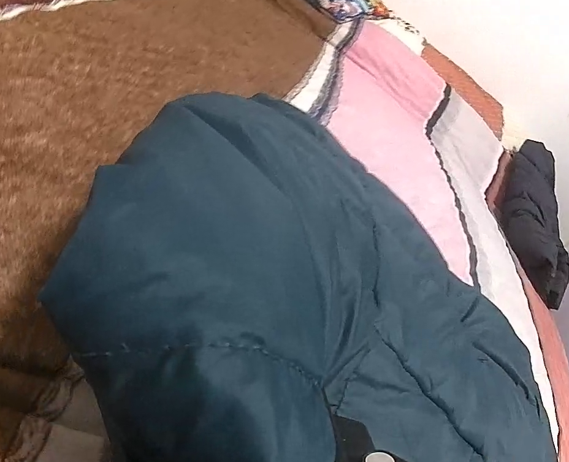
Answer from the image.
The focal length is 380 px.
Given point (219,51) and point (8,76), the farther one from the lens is point (219,51).
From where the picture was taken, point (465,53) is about 137.9 centimetres away.
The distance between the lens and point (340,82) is 73.8 centimetres.
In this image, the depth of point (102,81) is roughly 27.2 centimetres.
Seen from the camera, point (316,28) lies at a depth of 101.9 centimetres.
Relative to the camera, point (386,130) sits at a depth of 71.1 centimetres.
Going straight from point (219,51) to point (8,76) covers 29.5 centimetres.
